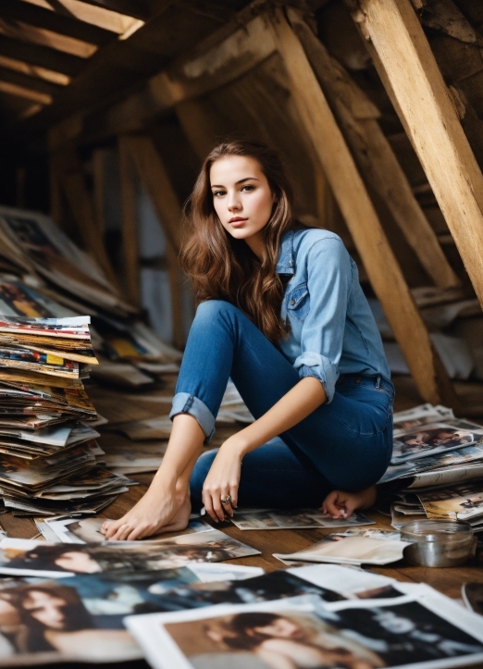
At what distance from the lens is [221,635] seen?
100 centimetres

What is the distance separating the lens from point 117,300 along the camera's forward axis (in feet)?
12.7

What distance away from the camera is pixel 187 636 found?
992mm

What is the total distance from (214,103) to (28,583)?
2587 millimetres

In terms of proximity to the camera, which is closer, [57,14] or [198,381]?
[198,381]

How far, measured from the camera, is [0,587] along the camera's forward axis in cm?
117

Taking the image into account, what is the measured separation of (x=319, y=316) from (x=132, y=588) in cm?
71

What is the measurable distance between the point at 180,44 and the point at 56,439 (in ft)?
6.03

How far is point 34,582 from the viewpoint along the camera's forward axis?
118cm

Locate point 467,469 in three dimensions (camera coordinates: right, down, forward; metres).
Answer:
(0.54, 0.33, 1.79)

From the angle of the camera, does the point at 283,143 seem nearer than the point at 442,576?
No

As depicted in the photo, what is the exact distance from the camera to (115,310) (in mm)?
3802

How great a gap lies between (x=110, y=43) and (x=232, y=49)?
0.59 m

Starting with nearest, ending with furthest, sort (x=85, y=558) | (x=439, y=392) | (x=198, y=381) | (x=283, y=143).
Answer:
(x=85, y=558) < (x=198, y=381) < (x=439, y=392) < (x=283, y=143)

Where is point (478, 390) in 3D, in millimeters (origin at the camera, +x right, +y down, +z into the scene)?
(973, 232, 3059)

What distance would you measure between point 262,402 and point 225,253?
40 centimetres

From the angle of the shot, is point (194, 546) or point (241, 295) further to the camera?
point (241, 295)

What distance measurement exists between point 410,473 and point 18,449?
96 centimetres

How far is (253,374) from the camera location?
1645 mm

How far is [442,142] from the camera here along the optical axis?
6.24ft

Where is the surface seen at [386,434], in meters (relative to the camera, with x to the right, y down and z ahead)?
(0.33, 0.23, 1.71)

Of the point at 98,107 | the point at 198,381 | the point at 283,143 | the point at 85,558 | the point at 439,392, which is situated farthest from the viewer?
the point at 98,107

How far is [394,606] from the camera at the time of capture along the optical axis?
1.15m
